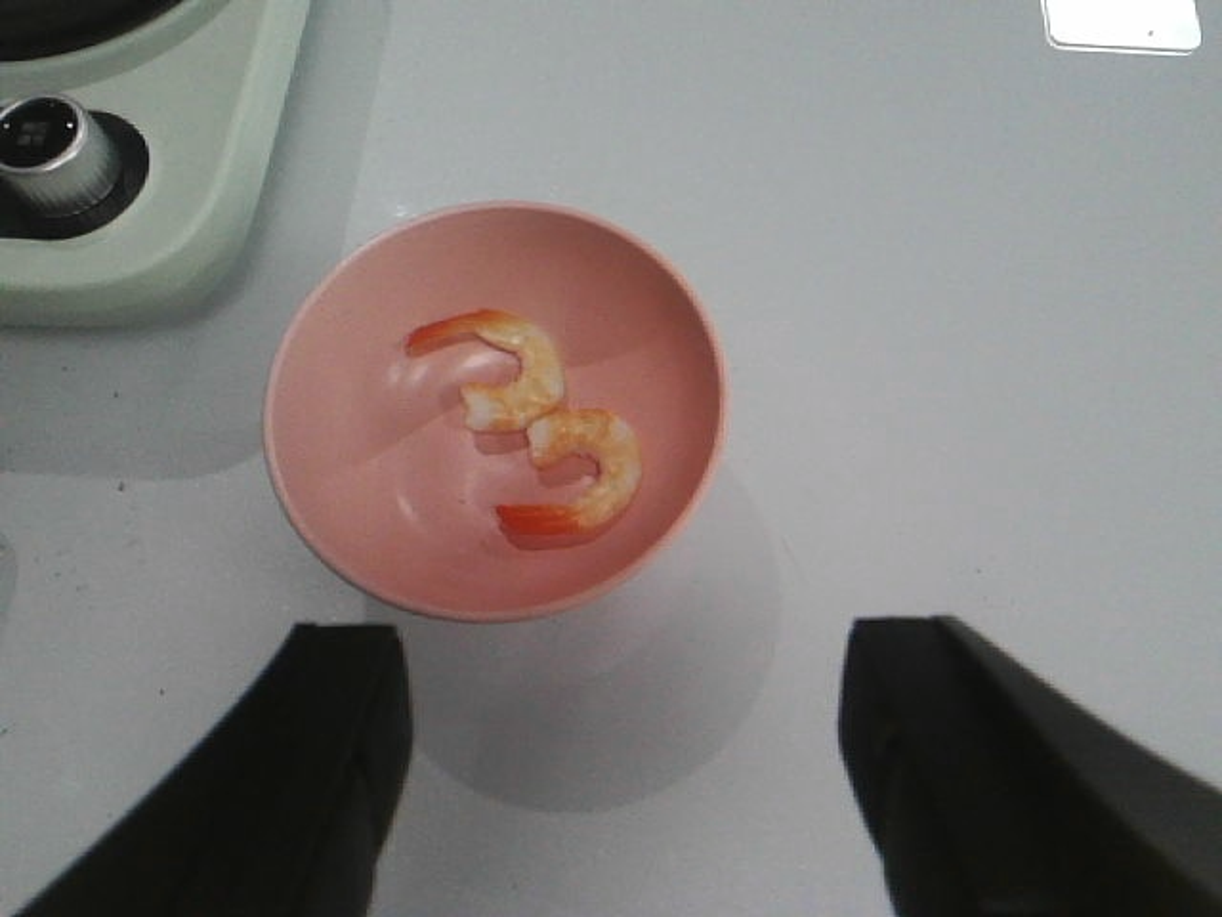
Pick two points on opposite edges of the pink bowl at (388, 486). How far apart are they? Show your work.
Real size ≈ 13.2 cm
Edges: (266, 411), (724, 411)
Size in pixels = 724 - 266 = 458 px
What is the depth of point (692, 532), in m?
0.320
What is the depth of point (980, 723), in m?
0.093
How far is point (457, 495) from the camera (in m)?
0.316
